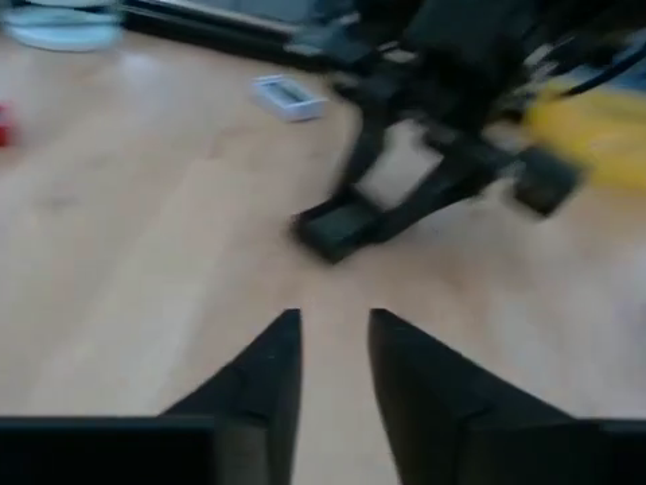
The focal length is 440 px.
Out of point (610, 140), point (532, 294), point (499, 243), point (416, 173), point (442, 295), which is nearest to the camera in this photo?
point (442, 295)

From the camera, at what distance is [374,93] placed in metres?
0.273

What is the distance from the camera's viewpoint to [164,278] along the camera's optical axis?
0.214 m

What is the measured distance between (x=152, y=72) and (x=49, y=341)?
12.16 inches

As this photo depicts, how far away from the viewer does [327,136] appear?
0.377m

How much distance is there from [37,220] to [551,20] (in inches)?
11.69

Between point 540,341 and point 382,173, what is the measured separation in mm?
167

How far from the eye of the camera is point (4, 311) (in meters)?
0.178

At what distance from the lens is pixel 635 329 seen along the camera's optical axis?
269 mm

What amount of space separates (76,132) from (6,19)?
198mm

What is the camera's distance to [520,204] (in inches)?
10.32

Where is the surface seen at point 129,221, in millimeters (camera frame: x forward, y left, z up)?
(240, 110, 12)

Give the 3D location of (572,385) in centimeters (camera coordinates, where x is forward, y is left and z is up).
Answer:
(22.3, -12.3, -7.1)

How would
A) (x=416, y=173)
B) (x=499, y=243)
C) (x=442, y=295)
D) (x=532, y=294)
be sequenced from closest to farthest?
(x=442, y=295) → (x=532, y=294) → (x=499, y=243) → (x=416, y=173)

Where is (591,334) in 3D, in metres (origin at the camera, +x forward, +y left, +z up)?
(0.256, -0.152, -0.052)

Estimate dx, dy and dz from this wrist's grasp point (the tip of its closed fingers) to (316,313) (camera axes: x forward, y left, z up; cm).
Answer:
(11.1, 0.6, -1.6)

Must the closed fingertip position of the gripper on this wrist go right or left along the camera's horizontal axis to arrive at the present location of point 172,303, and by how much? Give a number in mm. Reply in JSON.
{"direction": "left", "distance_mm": 74}

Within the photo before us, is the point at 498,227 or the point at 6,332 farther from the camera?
the point at 498,227

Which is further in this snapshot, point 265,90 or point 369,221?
point 265,90

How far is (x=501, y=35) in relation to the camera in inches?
8.41

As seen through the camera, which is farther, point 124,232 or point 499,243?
point 499,243

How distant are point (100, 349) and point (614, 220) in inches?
15.38

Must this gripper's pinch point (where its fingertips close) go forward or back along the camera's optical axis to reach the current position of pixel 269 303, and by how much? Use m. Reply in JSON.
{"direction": "forward", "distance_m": 0.108}

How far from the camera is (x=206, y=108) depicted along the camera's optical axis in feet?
1.209

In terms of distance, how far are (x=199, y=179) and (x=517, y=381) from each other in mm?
219

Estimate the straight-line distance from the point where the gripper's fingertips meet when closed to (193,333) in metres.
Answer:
0.106

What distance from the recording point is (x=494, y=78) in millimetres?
229
